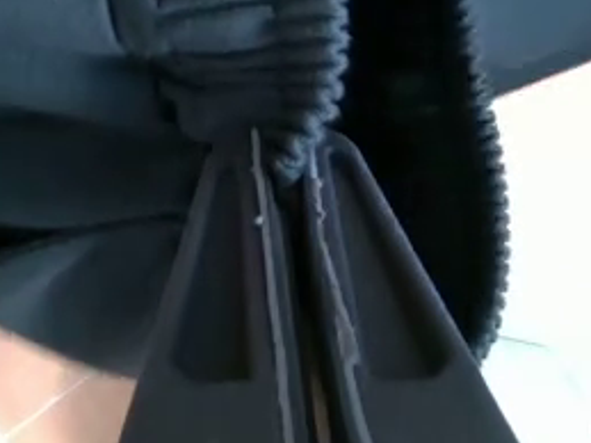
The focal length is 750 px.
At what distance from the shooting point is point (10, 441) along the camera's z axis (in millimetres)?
1099

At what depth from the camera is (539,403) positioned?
3.236ft

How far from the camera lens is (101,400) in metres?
1.124

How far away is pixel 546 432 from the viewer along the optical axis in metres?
0.981
